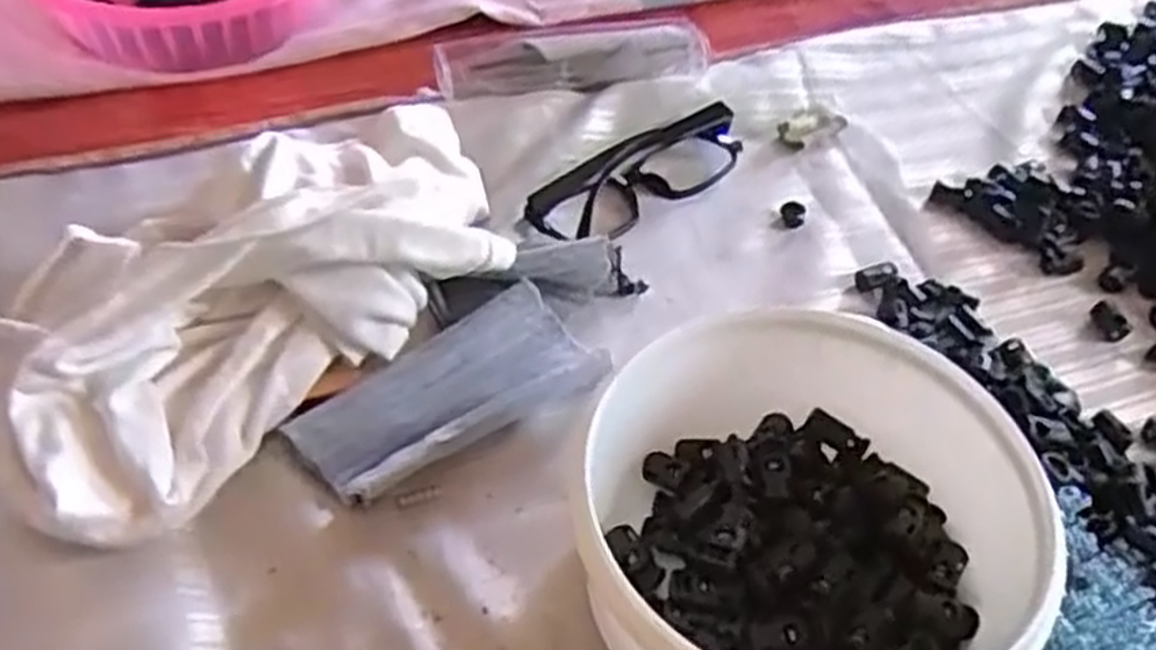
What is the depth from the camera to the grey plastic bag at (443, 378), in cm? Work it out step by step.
Edge pixels: (319, 479), (566, 328)
Physical span across the line of sight ≈ 12.2 cm
Apparent span = √((566 − 319)² + (479 − 328)²) = 289 px
Focal length ≈ 1020 px
Depth = focal length × physical span / apparent span = 1020 × 12.2 / 289 = 43.1 cm
